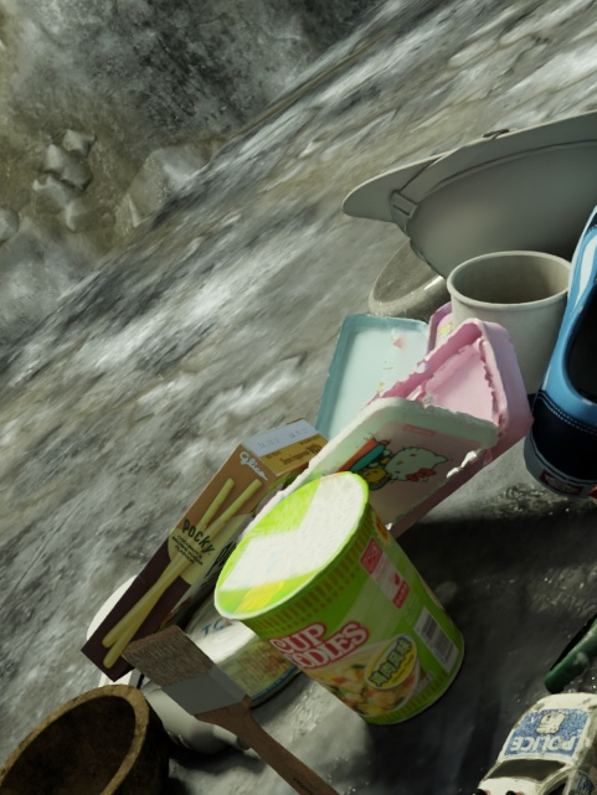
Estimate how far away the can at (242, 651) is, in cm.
71.4
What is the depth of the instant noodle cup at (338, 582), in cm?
59.2
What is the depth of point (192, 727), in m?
0.669
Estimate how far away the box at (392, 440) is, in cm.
65.9
